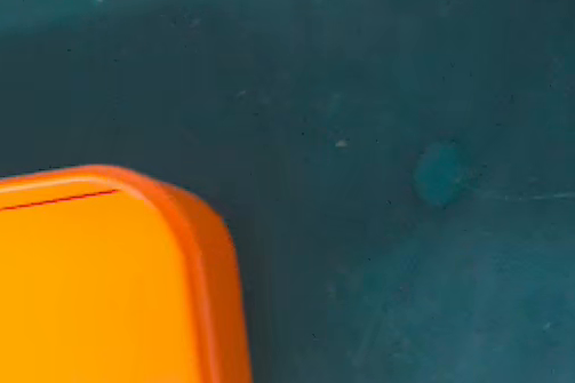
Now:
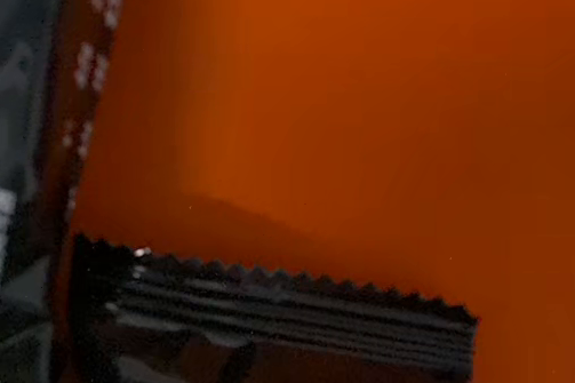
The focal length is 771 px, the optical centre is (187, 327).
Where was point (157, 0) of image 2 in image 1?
out of view
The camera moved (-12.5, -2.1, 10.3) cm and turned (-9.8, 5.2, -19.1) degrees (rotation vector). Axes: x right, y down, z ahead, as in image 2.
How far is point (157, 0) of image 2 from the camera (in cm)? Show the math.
Match in image 1: out of view, so can't triangulate
Estimated depth ≈ 10.9 cm
